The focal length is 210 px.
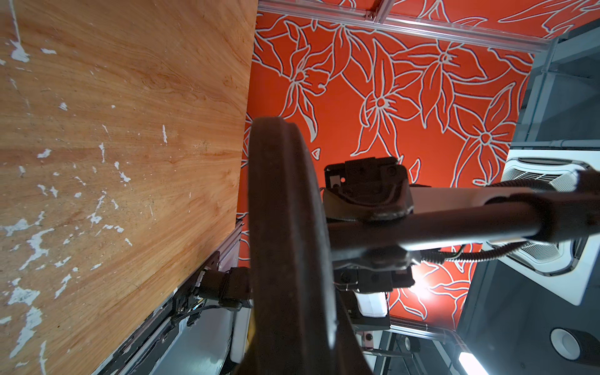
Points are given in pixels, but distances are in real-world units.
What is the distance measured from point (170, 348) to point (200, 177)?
0.342m

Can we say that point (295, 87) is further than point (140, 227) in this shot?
Yes

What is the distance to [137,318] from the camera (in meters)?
0.341

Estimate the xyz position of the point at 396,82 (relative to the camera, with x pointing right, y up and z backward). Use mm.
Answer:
(324, 324, -737)

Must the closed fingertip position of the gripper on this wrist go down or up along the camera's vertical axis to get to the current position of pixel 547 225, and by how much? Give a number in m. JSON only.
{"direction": "up", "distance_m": 0.025}

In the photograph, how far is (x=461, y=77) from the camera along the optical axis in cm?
72.3

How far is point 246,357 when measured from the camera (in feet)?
0.199

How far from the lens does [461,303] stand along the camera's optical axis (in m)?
0.842

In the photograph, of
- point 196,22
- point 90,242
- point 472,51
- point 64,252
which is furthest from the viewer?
point 472,51

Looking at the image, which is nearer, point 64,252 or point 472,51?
point 64,252

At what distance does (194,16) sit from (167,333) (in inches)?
22.23

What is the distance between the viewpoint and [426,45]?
0.716 m

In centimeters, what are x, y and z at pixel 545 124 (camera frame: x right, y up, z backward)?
(230.1, 50.5, -199.3)

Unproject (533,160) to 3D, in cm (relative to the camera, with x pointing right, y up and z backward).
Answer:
(191.6, 15.9, -174.8)

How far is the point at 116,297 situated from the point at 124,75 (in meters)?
0.278

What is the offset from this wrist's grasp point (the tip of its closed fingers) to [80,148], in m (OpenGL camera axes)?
(-0.234, 0.083, -0.124)

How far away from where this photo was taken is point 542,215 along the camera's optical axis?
0.131m

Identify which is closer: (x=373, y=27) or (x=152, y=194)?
(x=152, y=194)

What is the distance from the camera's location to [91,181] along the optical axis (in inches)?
9.28

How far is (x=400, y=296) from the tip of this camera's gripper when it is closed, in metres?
0.941

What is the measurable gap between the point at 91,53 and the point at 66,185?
5.05 inches

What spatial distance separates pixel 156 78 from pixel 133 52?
4.4 centimetres

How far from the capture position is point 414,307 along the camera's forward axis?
33.87 inches

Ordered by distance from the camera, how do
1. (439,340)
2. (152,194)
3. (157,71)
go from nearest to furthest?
(157,71) → (152,194) → (439,340)

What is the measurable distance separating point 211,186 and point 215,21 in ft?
1.115

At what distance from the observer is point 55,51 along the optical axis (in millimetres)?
187

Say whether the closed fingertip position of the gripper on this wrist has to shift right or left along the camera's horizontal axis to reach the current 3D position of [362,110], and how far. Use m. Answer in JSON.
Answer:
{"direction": "right", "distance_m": 0.213}
